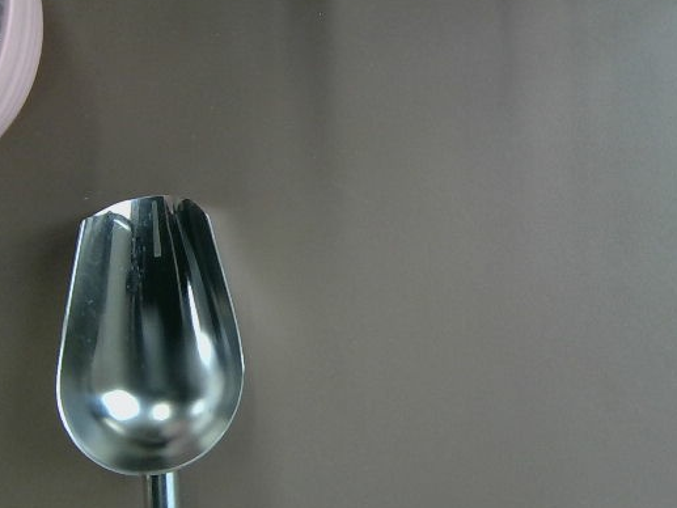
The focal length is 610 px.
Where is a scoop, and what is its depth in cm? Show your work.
Position in the image: (152, 350)
Edges: (137, 475), (173, 198)
Size in the image = sqrt((173 - 137)**2 + (475 - 198)**2) = 279 px
Physical size ~ 15.3 cm
Depth = focal length * physical size / size in the image = 610 * 15.3 / 279 = 33.5 cm
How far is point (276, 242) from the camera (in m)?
0.366
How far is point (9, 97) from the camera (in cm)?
28.7
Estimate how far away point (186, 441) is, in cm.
33.3
